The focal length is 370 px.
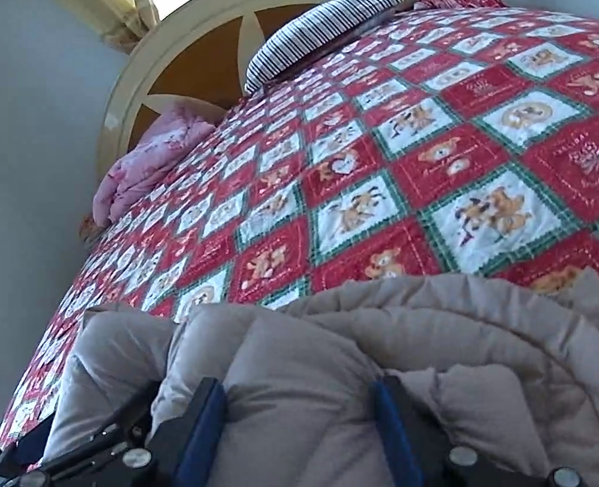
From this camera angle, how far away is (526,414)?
8.0cm

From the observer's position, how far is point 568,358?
0.093 m

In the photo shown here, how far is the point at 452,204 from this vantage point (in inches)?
9.91

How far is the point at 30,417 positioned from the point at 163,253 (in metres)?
0.416

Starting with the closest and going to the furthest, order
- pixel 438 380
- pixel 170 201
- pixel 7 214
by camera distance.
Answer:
pixel 438 380 → pixel 170 201 → pixel 7 214

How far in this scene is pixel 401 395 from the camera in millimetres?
93

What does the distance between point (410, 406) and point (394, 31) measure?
3.436ft

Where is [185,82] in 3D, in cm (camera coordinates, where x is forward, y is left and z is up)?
(152.8, 51.0, 75.4)

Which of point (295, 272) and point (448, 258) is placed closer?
point (448, 258)

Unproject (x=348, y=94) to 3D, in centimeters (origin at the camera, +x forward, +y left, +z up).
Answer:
(60.5, -8.5, 26.3)

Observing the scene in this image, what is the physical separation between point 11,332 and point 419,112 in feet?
6.633

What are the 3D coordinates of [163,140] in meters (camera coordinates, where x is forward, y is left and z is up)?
(1.270, 0.498, 0.393)

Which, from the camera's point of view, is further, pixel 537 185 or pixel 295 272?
pixel 295 272

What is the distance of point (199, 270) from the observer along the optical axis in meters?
0.425

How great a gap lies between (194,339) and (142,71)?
1.742 metres

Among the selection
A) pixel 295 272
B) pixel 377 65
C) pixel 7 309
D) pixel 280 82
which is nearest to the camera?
pixel 295 272

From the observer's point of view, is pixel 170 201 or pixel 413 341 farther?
pixel 170 201

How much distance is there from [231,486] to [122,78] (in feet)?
6.067

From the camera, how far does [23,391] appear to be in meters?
0.661

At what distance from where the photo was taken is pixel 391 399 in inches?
3.60

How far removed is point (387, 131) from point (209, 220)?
296mm

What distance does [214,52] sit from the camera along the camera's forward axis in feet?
4.766

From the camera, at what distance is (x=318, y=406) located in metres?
0.099
